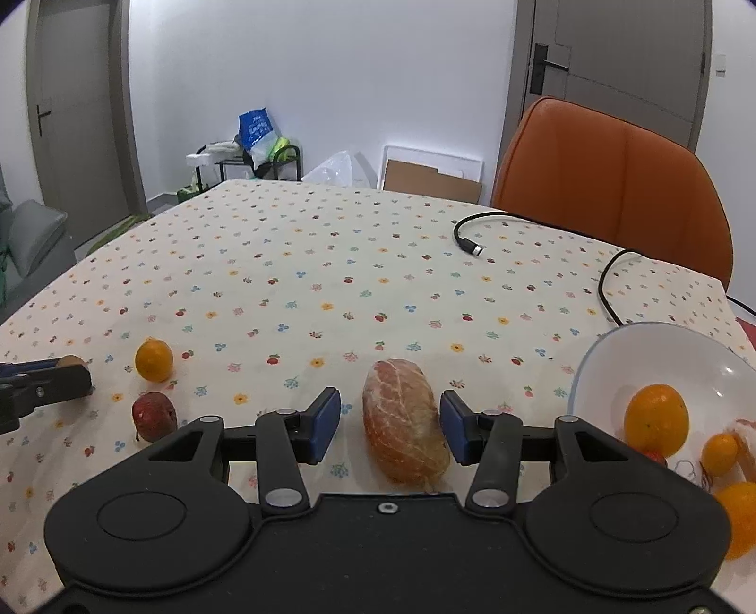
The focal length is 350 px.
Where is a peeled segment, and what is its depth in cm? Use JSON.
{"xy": [400, 412], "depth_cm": 12.8}
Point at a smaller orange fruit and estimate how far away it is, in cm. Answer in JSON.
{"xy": [153, 361], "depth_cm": 16.2}
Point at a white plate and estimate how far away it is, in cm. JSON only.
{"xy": [633, 357], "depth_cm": 16.4}
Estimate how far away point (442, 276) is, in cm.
26.6
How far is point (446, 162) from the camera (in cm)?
147.2
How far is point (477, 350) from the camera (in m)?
0.205
